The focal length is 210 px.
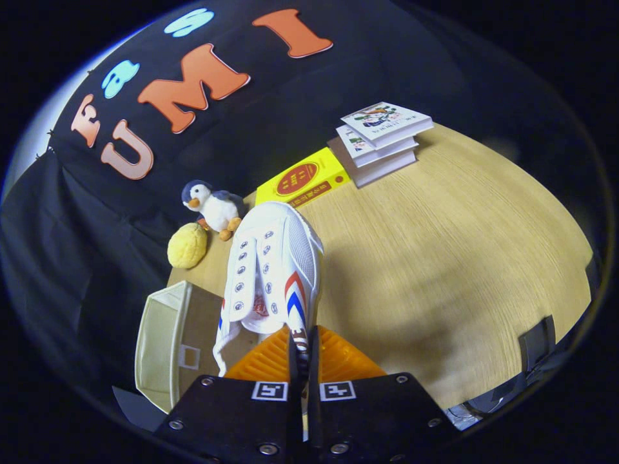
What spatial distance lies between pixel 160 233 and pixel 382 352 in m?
1.219

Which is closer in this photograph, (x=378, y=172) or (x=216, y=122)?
(x=378, y=172)

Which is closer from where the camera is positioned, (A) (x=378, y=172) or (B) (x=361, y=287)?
(B) (x=361, y=287)

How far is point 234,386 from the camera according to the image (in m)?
0.059

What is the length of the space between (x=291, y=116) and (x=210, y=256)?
23.51 inches

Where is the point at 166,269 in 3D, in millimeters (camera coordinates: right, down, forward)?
(-811, 237, 982)

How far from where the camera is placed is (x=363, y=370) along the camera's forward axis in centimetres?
8.0

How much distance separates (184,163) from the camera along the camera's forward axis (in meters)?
0.721

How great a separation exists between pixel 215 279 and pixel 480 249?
599mm

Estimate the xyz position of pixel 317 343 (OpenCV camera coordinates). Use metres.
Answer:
(0.005, 0.076, 0.109)

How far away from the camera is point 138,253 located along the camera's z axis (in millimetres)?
879

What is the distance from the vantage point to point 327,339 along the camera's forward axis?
11.6 cm

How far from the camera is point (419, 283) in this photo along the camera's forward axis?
259mm

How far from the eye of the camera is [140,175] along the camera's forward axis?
28.40 inches

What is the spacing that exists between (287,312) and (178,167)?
35.00 inches

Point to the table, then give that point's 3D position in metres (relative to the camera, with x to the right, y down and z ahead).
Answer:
(451, 258), at (0.205, 0.041, 0.254)

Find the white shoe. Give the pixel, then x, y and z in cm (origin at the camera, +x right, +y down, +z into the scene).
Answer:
(271,270), at (-2.8, 3.3, 15.1)

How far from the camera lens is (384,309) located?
264 mm

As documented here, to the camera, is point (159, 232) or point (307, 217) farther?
point (159, 232)
